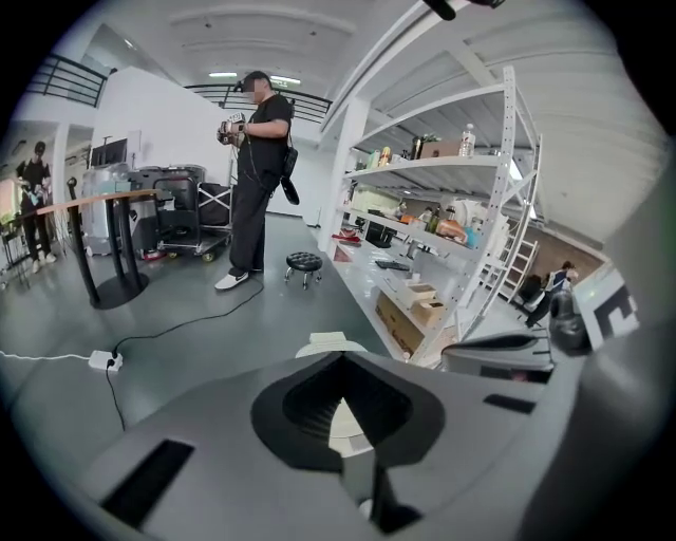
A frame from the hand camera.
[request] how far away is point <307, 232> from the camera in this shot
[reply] 3.365 meters
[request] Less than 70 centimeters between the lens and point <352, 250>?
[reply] no
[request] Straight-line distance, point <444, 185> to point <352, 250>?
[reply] 1.051 meters
